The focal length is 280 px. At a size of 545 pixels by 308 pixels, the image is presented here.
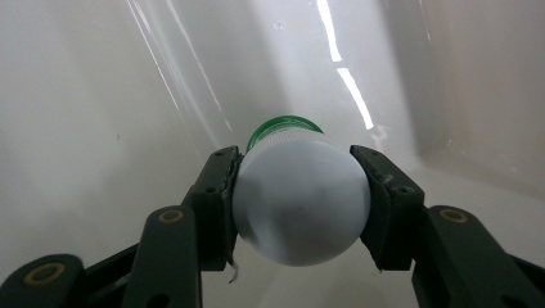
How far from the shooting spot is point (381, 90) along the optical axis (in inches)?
6.34

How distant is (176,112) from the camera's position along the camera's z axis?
16.9cm

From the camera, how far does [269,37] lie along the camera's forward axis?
156 millimetres

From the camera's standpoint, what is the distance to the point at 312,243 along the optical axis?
0.275ft

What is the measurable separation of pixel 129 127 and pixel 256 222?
12.8 centimetres

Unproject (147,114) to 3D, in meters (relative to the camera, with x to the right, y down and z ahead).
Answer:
(-0.076, -0.024, 0.170)

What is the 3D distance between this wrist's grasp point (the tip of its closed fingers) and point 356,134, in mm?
72

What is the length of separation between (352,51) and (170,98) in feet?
0.358

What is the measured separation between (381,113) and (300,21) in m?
0.070

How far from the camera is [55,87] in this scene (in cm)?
16.8

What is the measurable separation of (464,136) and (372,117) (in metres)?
0.054

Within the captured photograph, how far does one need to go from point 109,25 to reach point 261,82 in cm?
9.1

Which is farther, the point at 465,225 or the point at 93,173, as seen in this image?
the point at 93,173

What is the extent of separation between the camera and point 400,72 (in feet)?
0.519

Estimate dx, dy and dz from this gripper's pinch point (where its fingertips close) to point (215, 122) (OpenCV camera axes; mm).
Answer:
(-43, -25, 57)

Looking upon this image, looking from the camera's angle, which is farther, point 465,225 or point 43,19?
point 43,19

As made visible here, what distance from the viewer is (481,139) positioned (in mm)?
156

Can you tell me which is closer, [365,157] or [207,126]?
[365,157]

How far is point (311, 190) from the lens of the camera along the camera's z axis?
0.269 feet

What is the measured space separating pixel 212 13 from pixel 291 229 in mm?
128

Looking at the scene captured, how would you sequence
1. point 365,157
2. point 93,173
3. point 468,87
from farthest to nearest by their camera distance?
1. point 93,173
2. point 468,87
3. point 365,157

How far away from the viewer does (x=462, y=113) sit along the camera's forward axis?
6.27 inches

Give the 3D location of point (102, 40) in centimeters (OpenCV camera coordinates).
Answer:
(-9.7, -6.5, 15.9)

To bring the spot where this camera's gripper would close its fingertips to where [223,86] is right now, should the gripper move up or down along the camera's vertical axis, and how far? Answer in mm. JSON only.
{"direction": "up", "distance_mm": 46}

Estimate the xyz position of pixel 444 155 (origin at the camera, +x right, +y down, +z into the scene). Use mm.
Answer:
(104, 1, 168)

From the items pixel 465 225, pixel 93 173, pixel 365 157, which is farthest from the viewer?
pixel 93 173

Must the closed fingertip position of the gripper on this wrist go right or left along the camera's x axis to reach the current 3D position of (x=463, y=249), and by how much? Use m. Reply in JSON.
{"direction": "right", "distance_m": 0.032}
